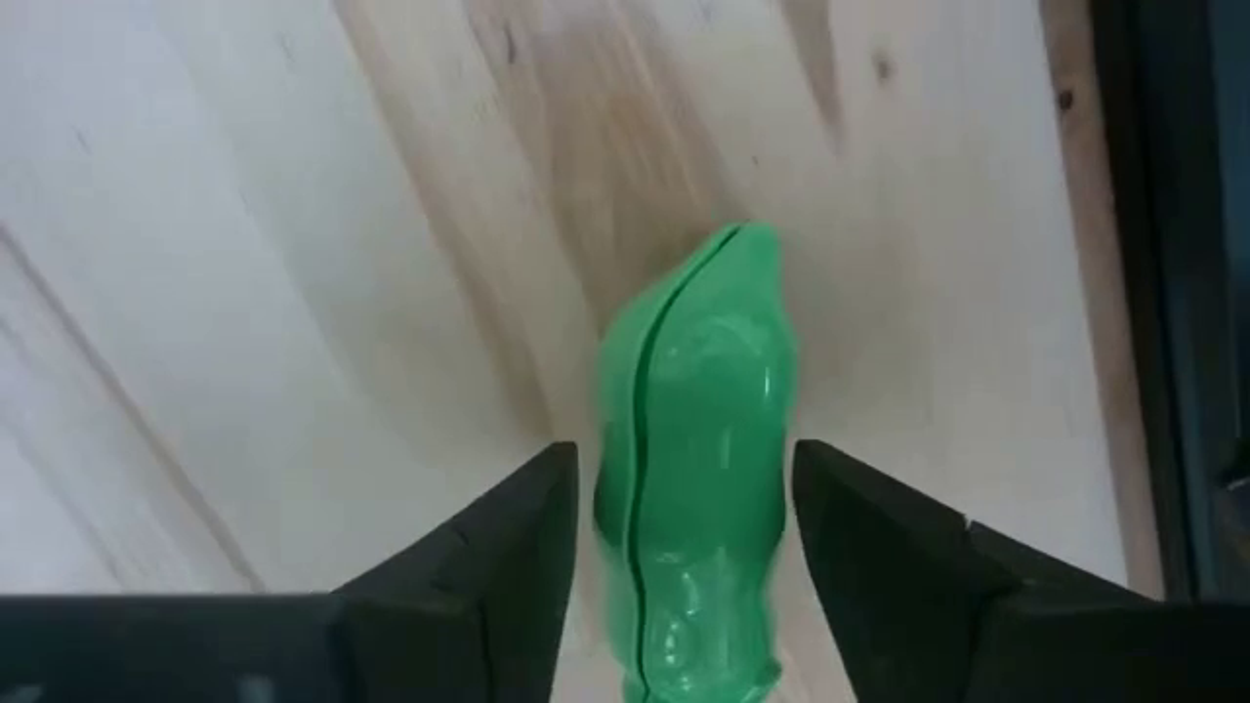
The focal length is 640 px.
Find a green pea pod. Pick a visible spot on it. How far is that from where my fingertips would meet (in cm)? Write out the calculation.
Where the fingertips would meet: at (687, 462), depth: about 10.9 cm
Green pea pod: at (698, 430), depth: about 9.3 cm
Forward = object depth - fingertip depth = 9.3 - 10.9 = -1.6 cm
Right of the fingertips: about 0.0 cm
Down from the fingertips: about -0.7 cm
Total distance = sqrt(forward^2 + right^2 + down^2) = sqrt((-1.6)^2 + 0.0^2 + (-0.7)^2) = 1.7 cm
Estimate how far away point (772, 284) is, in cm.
9.8
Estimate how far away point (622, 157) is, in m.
0.10
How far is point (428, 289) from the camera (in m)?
0.11
